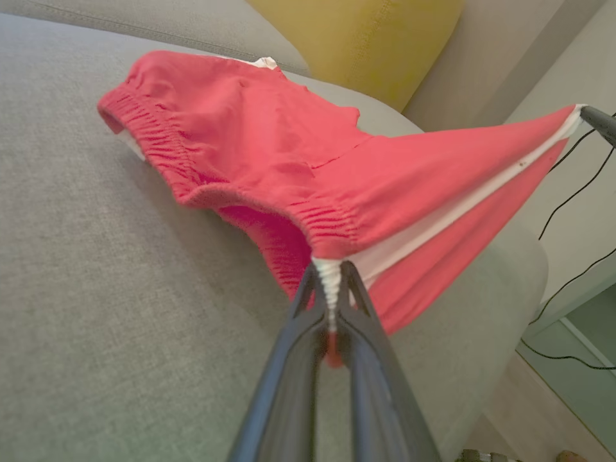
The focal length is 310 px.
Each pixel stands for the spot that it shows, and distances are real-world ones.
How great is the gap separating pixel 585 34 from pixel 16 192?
123.1 centimetres

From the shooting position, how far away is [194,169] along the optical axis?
15.6cm

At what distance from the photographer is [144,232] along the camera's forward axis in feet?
0.522

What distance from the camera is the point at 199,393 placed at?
0.125m

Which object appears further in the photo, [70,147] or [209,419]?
[70,147]

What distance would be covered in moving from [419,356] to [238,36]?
63.3 cm

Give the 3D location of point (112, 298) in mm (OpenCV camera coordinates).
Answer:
(-81, 28, 133)

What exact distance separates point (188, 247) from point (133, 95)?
83mm

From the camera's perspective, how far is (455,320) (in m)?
0.231

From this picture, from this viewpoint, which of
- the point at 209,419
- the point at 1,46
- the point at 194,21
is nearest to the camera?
the point at 209,419

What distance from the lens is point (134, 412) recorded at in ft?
0.367

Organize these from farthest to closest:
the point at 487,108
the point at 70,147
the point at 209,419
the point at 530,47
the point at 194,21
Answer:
the point at 487,108, the point at 530,47, the point at 194,21, the point at 70,147, the point at 209,419

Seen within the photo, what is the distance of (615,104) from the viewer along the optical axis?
31.06 inches

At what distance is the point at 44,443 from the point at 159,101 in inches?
6.14

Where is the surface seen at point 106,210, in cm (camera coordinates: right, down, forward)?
(-9.8, -1.0, 15.8)

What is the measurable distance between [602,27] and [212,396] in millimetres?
1223

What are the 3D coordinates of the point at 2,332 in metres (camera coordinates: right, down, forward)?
(-0.106, 0.035, 0.110)

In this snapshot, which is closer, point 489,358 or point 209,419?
point 209,419

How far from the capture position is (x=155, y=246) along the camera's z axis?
0.157m

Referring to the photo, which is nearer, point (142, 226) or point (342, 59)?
point (142, 226)

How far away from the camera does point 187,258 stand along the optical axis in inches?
6.30

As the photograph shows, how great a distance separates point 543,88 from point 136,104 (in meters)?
1.138

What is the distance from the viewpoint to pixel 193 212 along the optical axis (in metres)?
0.181
